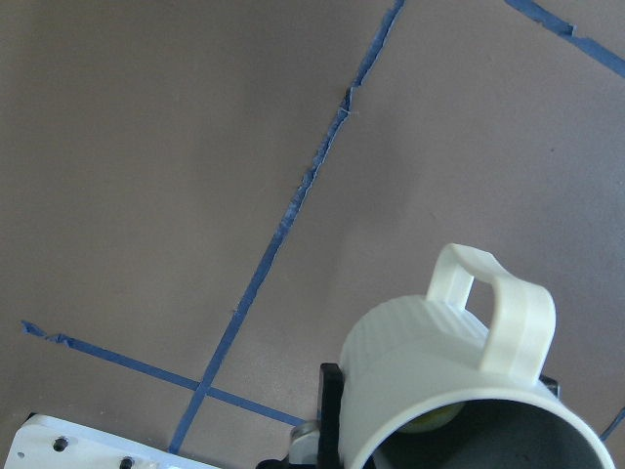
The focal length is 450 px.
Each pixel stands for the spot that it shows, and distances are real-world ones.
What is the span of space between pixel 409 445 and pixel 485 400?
41 mm

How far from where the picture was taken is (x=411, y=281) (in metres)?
0.391

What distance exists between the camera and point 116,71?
320mm

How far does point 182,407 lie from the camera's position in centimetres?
41.6

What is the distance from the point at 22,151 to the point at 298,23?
221 mm

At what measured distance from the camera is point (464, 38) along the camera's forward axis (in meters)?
0.330

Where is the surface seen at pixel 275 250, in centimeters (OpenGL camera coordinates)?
(-3.0, -1.1, -37.3)

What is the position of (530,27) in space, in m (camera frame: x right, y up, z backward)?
(0.159, 0.153, -0.330)

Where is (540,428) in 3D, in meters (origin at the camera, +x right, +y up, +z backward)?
(0.083, -0.070, -0.165)

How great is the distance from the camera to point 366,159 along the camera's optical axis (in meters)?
0.354

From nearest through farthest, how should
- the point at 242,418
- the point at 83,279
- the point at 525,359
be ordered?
the point at 525,359 < the point at 83,279 < the point at 242,418

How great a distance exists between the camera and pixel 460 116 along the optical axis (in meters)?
0.348

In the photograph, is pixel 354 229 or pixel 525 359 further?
pixel 354 229

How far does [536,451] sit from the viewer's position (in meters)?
0.167

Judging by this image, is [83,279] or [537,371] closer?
[537,371]

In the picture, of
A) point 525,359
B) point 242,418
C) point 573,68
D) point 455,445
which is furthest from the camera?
point 242,418

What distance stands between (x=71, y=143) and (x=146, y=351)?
0.597 ft

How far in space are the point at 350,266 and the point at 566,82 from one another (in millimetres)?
219

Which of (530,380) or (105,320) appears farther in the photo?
(105,320)

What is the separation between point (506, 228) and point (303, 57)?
21.5 centimetres

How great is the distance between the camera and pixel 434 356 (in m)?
0.148

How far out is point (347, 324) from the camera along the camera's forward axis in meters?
0.401

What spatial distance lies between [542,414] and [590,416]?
374 mm
